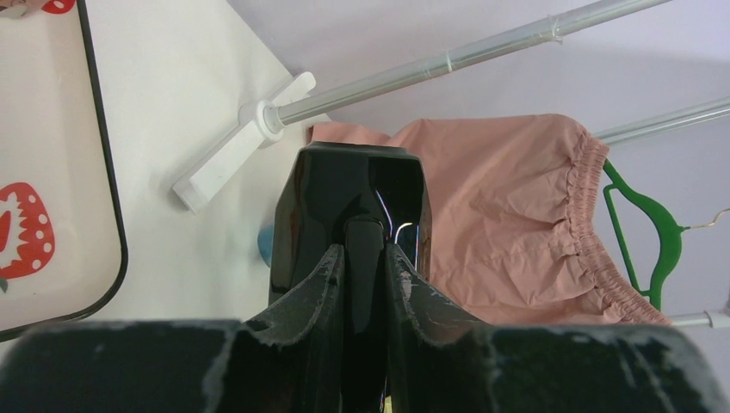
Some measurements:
the spot at (327,194)/the spot at (173,224) farther from lens ... the spot at (173,224)
the spot at (64,313) camera distance ... 23.5 centimeters
the spot at (202,152) ↔ the spot at (173,224) distance ... 9.0 centimeters
